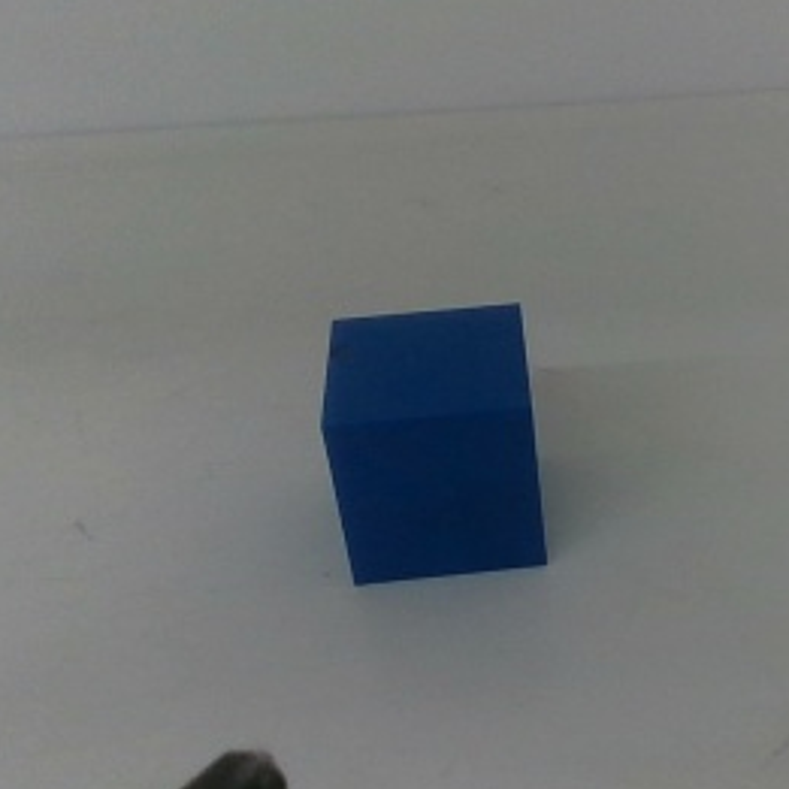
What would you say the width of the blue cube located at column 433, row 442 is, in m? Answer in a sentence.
In reality, the blue cube located at column 433, row 442 is 0.050 meters wide.
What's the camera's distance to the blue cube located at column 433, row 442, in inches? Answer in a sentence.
From the viewpoint of this photo, the blue cube located at column 433, row 442 is 13.0 inches away.
